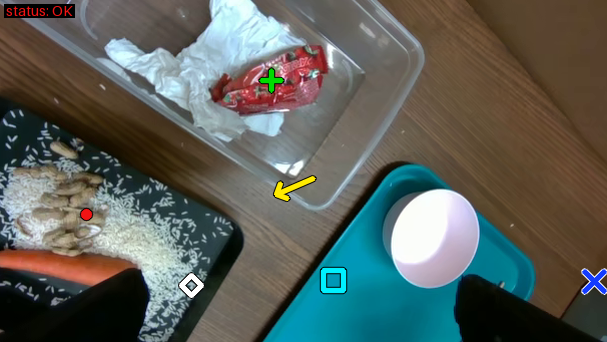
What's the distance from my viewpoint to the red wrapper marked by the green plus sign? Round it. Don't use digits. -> Thirty-one centimetres
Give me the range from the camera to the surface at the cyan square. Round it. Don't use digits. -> Forty-one centimetres
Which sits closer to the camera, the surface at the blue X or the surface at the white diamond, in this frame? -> The surface at the white diamond
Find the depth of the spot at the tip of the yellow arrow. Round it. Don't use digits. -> Thirty-eight centimetres
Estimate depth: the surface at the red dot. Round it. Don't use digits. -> Thirty-two centimetres
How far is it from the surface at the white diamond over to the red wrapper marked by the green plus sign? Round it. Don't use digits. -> Twenty-four centimetres
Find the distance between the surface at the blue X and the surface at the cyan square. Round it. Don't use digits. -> Forty-six centimetres
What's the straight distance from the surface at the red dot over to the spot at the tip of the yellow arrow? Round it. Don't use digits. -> Twenty centimetres
